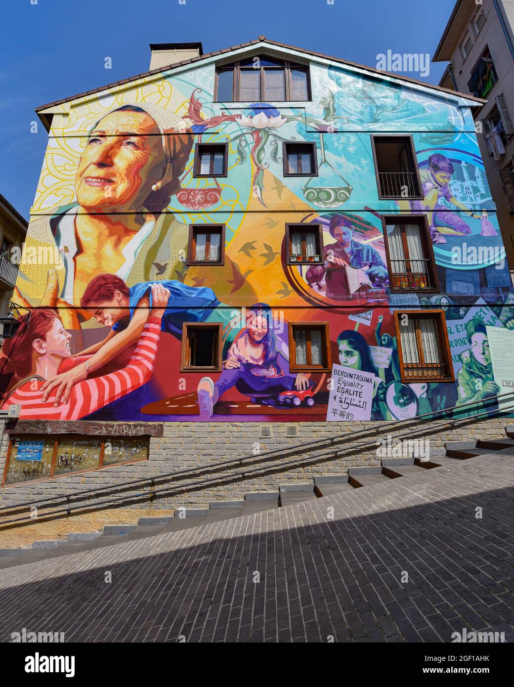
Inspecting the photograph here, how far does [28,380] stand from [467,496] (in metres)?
10.9

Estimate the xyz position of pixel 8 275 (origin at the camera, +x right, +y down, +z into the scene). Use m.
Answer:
(-12.31, -3.39, 18.12)

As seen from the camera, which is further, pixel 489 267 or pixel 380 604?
pixel 489 267

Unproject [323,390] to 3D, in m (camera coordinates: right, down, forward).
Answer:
(1.87, 1.33, 10.30)

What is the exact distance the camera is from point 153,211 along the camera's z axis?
12.0 metres

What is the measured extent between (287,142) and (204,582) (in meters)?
13.1

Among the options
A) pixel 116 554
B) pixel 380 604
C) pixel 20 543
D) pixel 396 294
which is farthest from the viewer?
pixel 396 294

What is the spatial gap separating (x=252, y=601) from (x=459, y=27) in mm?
27598

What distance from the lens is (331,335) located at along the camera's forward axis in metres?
10.8

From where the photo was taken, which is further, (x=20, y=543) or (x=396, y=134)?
(x=396, y=134)

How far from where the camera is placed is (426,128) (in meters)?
13.1

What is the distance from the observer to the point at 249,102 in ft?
44.1

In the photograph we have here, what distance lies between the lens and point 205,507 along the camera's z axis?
9125mm

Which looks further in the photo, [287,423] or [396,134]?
[396,134]

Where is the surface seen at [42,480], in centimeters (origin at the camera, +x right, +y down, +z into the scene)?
(-562, 358, 959)

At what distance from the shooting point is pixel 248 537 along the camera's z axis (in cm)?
543

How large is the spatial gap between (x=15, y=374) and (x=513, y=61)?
73.7 feet

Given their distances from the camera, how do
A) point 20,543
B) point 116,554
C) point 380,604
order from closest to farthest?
point 380,604 → point 116,554 → point 20,543

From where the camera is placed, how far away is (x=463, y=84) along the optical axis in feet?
64.0

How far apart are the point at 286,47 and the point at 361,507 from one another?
1636 cm

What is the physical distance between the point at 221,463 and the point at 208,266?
5904 mm

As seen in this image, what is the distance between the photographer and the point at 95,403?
10180mm

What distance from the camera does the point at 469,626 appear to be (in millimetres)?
2521
